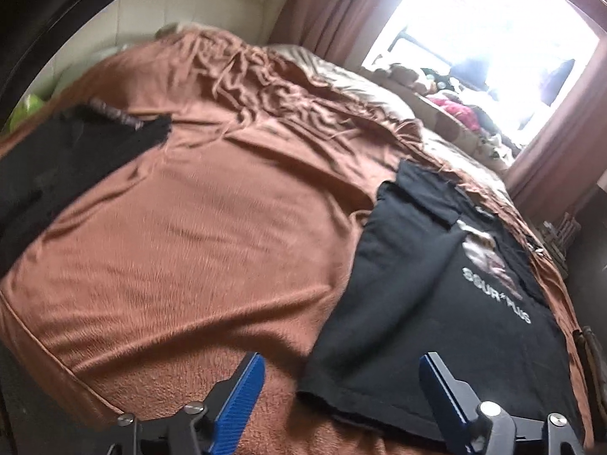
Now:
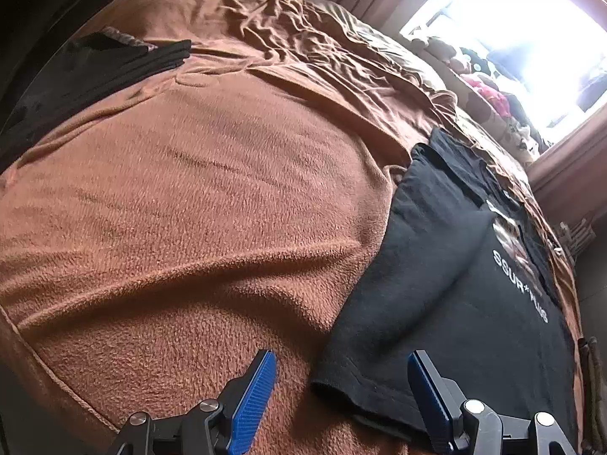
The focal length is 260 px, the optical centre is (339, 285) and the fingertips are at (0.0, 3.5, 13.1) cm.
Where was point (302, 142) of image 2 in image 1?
[277, 206]
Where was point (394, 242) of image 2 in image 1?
[358, 281]
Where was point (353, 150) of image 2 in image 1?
[321, 204]
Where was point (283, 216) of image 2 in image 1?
[267, 274]
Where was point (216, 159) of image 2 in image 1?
[210, 232]
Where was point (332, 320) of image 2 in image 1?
[310, 348]
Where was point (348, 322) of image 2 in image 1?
[323, 347]
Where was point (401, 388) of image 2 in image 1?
[371, 394]
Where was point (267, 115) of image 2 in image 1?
[246, 184]
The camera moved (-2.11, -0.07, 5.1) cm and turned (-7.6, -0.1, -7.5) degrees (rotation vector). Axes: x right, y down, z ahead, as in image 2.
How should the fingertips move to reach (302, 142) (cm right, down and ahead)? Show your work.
Same point in image 1: (277, 206)
Lens distortion: too large to triangulate
Estimated depth ≈ 21.8 cm
Right of the camera ≈ -3.5 cm
Down from the camera ≈ -13.5 cm
From the fingertips = (right, down, depth) − fingertips = (-3.5, -13.5, 21.8) − (0.0, 3.5, 13.1) = (-3.5, -17.0, 8.7) cm
Would the fingertips close on that exact spot? no
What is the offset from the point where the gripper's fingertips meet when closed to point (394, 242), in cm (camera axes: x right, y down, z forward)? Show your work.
Same point in image 1: (358, 281)
Lens distortion: small
Corrected for the turn = (358, 281) rotated by (7.6, 0.1, 7.5) degrees = (361, 249)
Shift in x = 361 − 394 = -33 px
Pixels from centre = 361 − 339 = 22 px
Depth = (focal length × move right − pixels from centre × move ahead) ÷ shift = (260 × (-2.11) − 22 × 5.1) ÷ (-33) = (-548.6 − 112.2) ÷ (-33) = -660.8 ÷ (-33) = 20.0 cm
Right of the camera = (x − centre x) × depth ÷ focal length = (394 − 339) × 20.0 ÷ 260 = 4.2 cm
Down from the camera = (y − centre y) × depth ÷ focal length = (242 − 285) × 20.0 ÷ 260 = -3.3 cm
From the fingertips = (right, down, depth) − fingertips = (4.2, -3.3, 20.0) − (0.0, 3.5, 13.1) = (4.2, -6.8, 6.9) cm
Would the fingertips close on that exact spot? no
